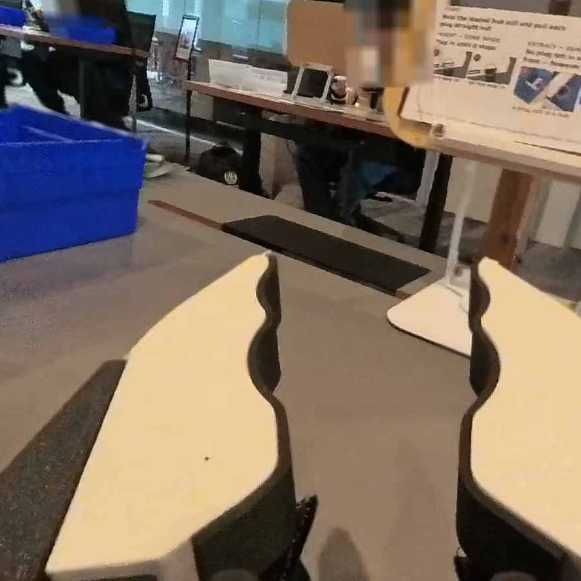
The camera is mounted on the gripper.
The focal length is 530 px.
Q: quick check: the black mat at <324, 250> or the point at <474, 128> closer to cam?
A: The point at <474, 128>
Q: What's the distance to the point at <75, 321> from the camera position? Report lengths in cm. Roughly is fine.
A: 42 cm
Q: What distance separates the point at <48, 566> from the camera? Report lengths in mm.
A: 65 mm
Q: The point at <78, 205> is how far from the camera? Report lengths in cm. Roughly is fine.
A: 55 cm
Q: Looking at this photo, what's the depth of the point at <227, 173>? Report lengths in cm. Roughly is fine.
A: 286 cm
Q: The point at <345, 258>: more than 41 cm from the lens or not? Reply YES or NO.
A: YES
